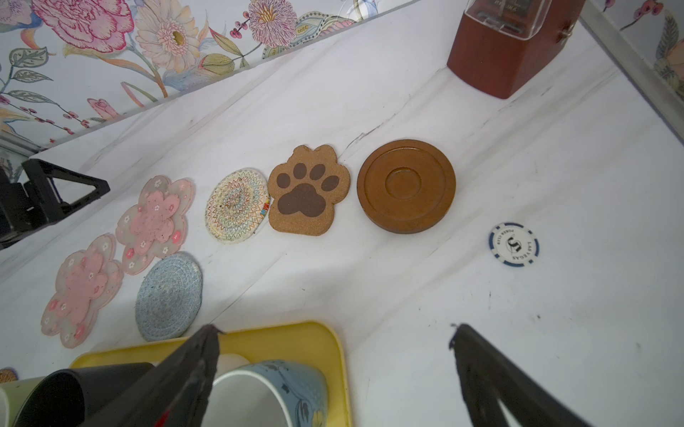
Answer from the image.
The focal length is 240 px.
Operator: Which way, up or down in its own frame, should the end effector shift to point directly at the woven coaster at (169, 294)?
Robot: down
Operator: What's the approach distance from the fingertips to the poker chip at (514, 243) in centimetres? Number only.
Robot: 12.5
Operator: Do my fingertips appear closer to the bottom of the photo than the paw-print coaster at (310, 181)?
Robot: yes
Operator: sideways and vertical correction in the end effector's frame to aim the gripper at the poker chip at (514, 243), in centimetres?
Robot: right 17.7, then down 5.0
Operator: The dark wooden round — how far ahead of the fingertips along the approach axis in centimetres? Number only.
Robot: 19.8
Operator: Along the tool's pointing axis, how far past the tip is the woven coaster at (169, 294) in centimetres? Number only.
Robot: 17.3
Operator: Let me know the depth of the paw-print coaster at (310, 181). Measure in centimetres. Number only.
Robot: 31.9
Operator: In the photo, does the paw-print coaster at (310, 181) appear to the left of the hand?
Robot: yes
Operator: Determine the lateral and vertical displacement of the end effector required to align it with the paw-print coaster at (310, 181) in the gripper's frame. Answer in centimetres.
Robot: left 2.7, then down 3.4
